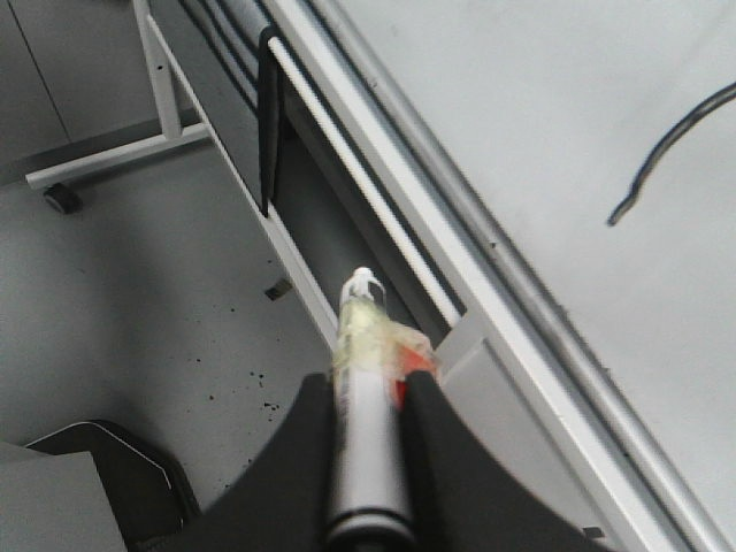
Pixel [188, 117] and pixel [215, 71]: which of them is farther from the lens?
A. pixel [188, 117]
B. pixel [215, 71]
A
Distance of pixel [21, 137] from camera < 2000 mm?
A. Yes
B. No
A
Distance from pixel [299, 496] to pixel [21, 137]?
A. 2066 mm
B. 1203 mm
B
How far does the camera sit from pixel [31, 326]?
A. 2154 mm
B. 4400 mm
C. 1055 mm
C
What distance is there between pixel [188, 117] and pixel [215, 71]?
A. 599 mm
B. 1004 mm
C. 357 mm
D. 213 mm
A
